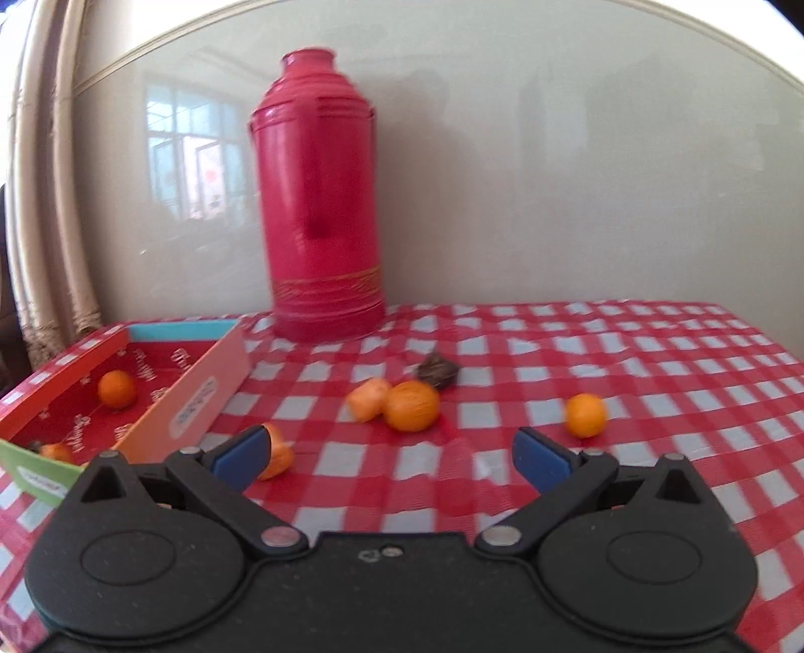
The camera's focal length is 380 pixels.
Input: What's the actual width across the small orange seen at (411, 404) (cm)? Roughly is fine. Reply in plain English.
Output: Around 4 cm across.
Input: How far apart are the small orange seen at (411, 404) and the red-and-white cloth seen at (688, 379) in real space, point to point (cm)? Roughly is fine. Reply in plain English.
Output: Straight line: 28 cm.
